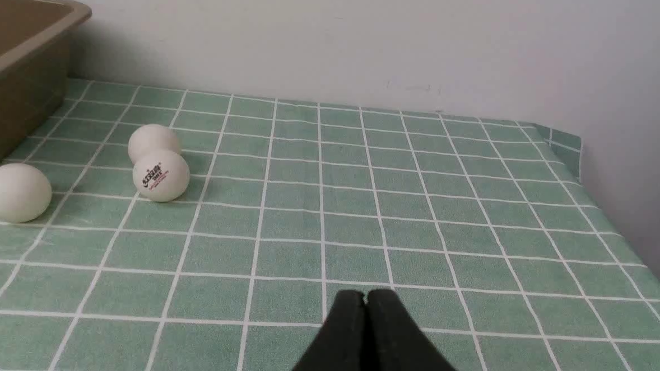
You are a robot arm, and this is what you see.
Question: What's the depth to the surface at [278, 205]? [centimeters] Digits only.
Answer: 40.5

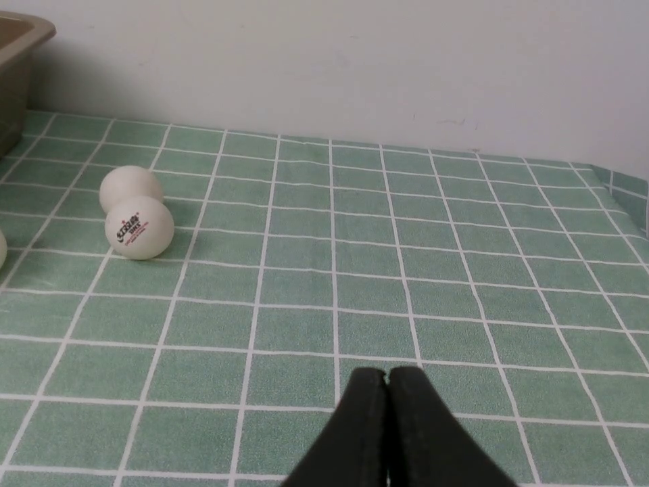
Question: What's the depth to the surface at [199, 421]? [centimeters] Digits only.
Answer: 29.4

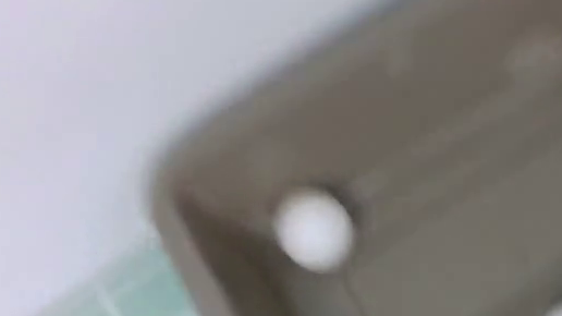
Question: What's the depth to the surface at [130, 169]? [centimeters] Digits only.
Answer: 49.2

